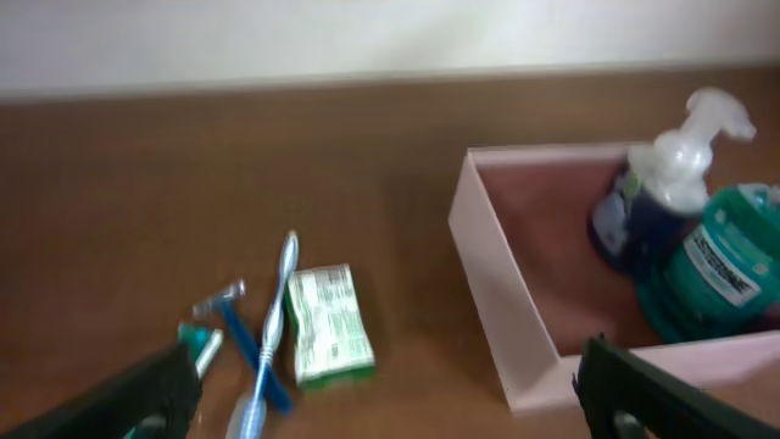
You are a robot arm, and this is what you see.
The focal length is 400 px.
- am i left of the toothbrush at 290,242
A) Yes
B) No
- B
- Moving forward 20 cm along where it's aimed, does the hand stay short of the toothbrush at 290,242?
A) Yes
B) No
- A
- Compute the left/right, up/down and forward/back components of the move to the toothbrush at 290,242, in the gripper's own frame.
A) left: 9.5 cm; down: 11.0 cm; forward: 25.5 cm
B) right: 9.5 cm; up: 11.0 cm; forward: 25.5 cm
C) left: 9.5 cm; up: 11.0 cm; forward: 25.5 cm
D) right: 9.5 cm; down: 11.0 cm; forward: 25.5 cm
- A
